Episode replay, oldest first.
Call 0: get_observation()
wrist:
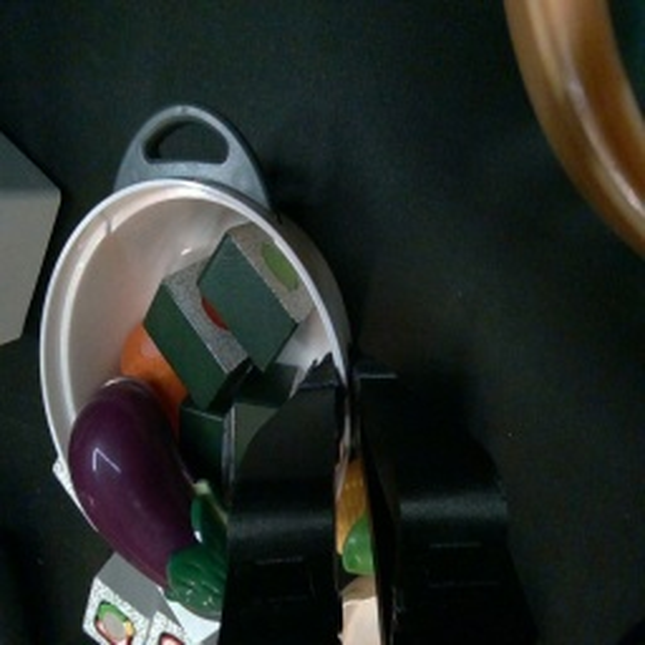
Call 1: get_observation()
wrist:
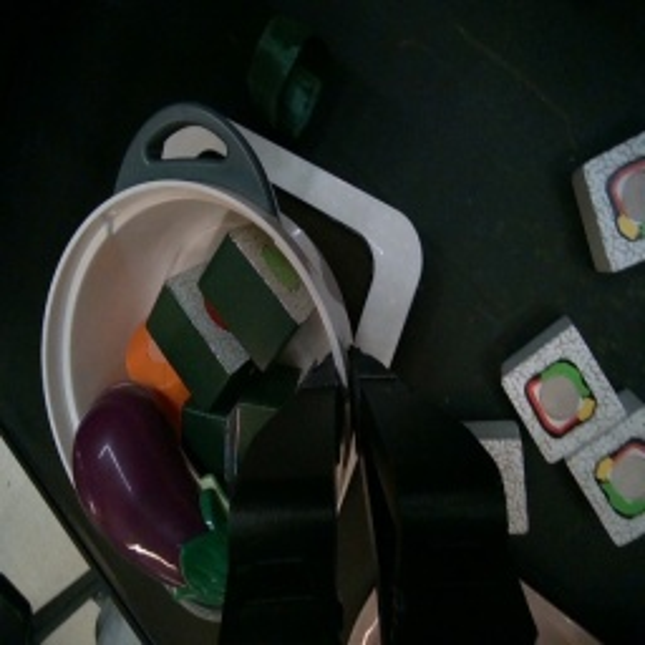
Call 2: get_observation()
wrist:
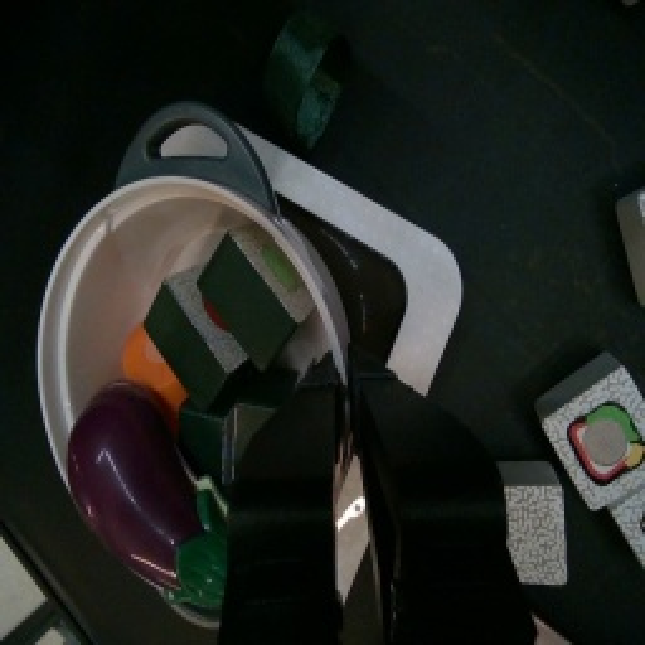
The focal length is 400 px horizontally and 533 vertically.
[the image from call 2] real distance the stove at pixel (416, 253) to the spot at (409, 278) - 9 millimetres
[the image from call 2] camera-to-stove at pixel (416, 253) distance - 172 millimetres
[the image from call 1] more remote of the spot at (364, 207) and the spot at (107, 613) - the spot at (107, 613)
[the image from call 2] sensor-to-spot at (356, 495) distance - 191 millimetres
